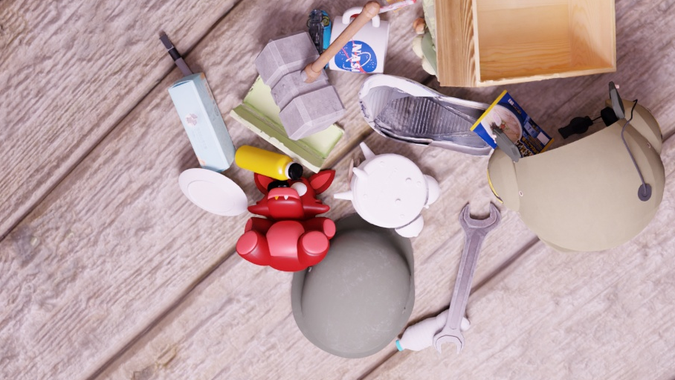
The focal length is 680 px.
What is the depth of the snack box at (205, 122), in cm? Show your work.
Edges: (183, 77), (224, 171)
Actual span ≈ 18.3 cm
Apparent span = sqrt((224 - 183)^2 + (171 - 77)^2) = 103 px
Distance from the camera = focal length * actual span / apparent span = 680 * 18.3 / 103 = 120.8 cm
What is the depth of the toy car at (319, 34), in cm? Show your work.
Edges: (311, 10), (328, 46)
Actual span ≈ 6.9 cm
Apparent span = sqrt((328 - 311)^2 + (46 - 10)^2) = 40 px
Distance from the camera = focal length * actual span / apparent span = 680 * 6.9 / 40 = 117.3 cm
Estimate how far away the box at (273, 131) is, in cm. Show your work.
Edges: (245, 96), (331, 152)
Actual span ≈ 18.1 cm
Apparent span = sqrt((331 - 245)^2 + (152 - 96)^2) = 103 px
Distance from the camera = focal length * actual span / apparent span = 680 * 18.1 / 103 = 119.5 cm
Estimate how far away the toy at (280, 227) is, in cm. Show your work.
Edges: (289, 179), (289, 271)
Actual span ≈ 16.0 cm
Apparent span = 271 - 179 = 92 px
Distance from the camera = focal length * actual span / apparent span = 680 * 16.0 / 92 = 118.3 cm
